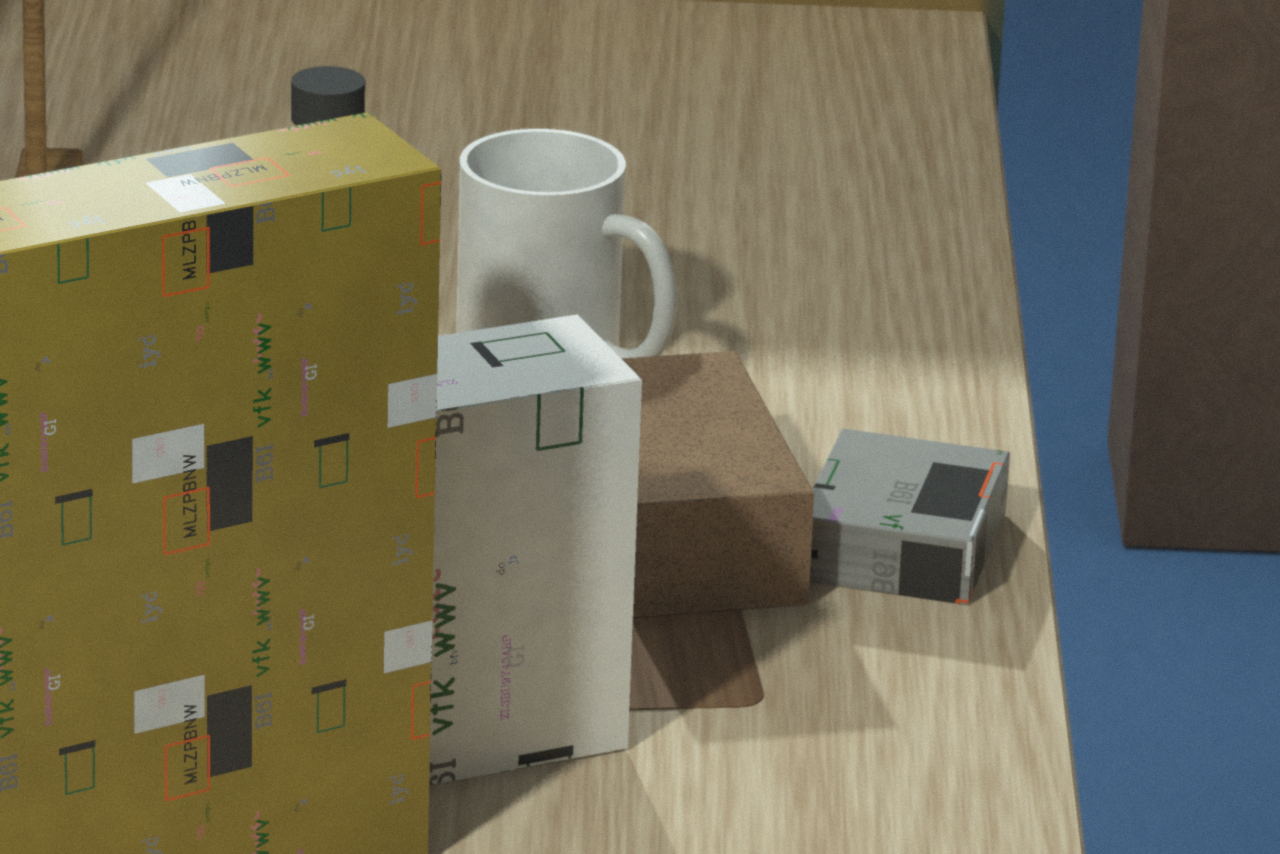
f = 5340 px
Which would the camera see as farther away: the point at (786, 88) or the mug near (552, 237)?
the point at (786, 88)
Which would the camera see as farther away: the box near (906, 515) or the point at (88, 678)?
the box near (906, 515)
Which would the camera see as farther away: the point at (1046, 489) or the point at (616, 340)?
the point at (1046, 489)
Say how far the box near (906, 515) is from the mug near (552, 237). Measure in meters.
about 0.22 meters
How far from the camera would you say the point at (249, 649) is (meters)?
about 1.98 meters
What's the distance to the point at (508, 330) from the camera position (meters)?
about 2.11 meters
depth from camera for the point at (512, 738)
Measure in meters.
about 2.12 meters
